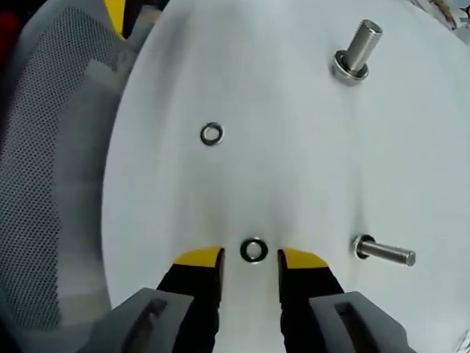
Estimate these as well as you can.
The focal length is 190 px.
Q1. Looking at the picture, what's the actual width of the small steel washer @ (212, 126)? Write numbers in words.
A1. Two centimetres

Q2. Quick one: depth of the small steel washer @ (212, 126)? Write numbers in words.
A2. Fifteen centimetres

